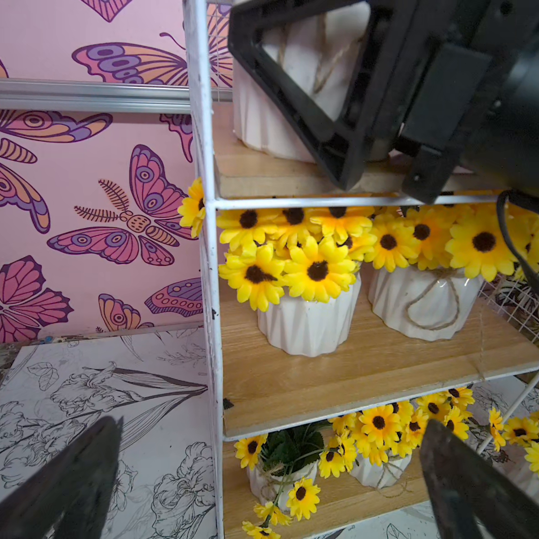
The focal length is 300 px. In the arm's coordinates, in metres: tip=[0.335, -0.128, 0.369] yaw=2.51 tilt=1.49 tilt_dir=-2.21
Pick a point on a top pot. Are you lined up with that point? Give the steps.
Top pot: at (265, 125)
Where the gripper would land if lowered straight down: below the image
Offset right in the image ≈ -0.007 m
Offset up in the image ≈ 0.100 m
Image right, in the arm's axes = (cos(yaw), sin(yaw)) = (cos(2.51), sin(2.51)) = (-0.807, 0.590)
Image up, in the arm's axes = (-sin(yaw), cos(yaw)) = (-0.590, -0.807)
Move = offset right × image right + offset up × image up = -0.007 × (-0.807, 0.590) + 0.100 × (-0.590, -0.807) = (-0.053, -0.085) m
Target = tip + move = (0.335, -0.128) + (-0.053, -0.085) = (0.282, -0.213) m
Distance to move = √((-0.053)² + (-0.085)²) = 0.100 m
Lined up (within 0.02 m)? 0.100 ≥ 0.02, so no
